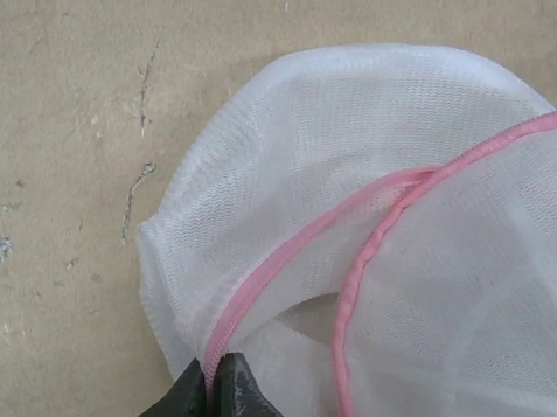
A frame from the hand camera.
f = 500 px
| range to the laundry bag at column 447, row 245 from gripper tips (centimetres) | 8.0 |
